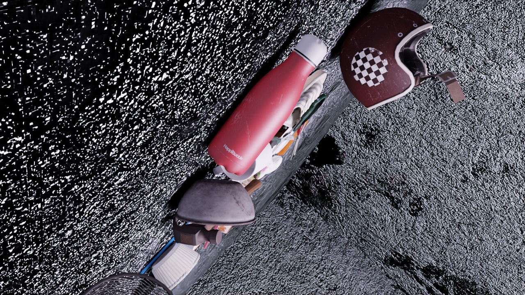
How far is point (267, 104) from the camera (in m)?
0.539
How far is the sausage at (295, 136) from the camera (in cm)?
117.7
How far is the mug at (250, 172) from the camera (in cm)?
73.0
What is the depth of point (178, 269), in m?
0.860
